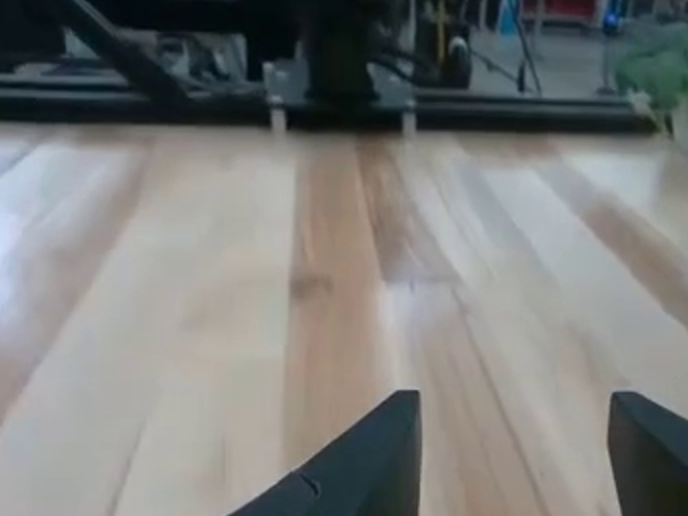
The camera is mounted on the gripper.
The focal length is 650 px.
Question: Figure out whether the spot at pixel [197, 117] or the spot at pixel [495, 359] is nearer the camera.
Answer: The spot at pixel [495, 359].

Question: Figure out whether the spot at pixel [393, 113] or the spot at pixel [77, 205] is nearer the camera.
Answer: The spot at pixel [77, 205].

Question: Figure out whether the spot at pixel [617, 431] or the spot at pixel [525, 423] is nearer the camera.
Answer: The spot at pixel [617, 431].

Question: Tell me the distance from the viewpoint to the spot at pixel [649, 355]. Use centimetres.
Answer: Approximately 25.2 cm.

Question: Calculate the distance from the spot at pixel [495, 359] to the spot at pixel [393, 113]. Use centimetres.
Answer: Approximately 34.5 cm.

Question: What's the spatial distance between the spot at pixel [649, 355] and the spot at pixel [197, 117], in centimetres?
Answer: Approximately 42.4 cm.

